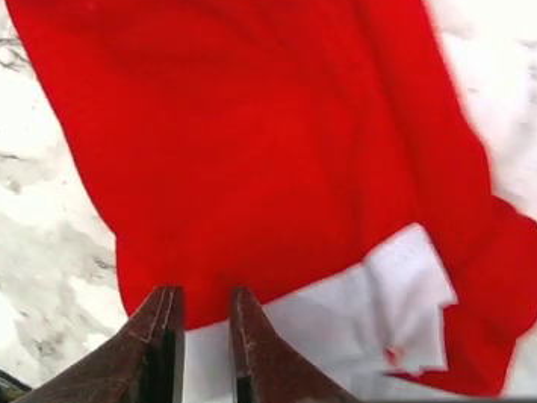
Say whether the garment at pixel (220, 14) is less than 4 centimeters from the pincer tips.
No
